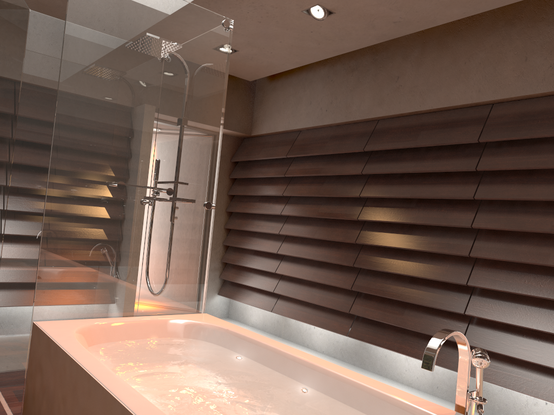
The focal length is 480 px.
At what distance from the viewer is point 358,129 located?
4.15m

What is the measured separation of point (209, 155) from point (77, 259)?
89cm

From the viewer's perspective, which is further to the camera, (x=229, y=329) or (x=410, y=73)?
(x=410, y=73)

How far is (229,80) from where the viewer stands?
202 inches

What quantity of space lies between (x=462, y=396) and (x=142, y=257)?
1640 mm

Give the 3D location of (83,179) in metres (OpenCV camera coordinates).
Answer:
(-0.92, -0.14, 2.29)

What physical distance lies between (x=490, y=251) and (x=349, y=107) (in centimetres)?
178

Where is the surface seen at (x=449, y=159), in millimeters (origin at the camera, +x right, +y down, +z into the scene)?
(1208, -335, 3353)

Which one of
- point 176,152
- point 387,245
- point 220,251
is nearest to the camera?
point 176,152

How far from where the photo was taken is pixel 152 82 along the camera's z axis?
8.18 ft

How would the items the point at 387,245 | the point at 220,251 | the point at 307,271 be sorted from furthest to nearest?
the point at 220,251, the point at 307,271, the point at 387,245

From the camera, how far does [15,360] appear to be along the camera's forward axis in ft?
9.61

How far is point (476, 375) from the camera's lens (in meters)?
1.48

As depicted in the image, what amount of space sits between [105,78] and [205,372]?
1.46 meters

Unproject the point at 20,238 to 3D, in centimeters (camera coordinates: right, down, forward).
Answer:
(-156, 19, 292)

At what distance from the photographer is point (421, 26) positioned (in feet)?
10.9

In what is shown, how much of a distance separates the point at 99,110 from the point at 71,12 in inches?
18.1

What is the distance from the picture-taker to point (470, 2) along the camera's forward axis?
9.60 feet

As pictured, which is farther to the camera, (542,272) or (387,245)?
(387,245)

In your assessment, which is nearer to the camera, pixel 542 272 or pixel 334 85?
pixel 542 272

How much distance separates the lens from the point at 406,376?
3610 millimetres

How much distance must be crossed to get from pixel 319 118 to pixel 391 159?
0.98 meters

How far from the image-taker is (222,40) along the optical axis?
108 inches
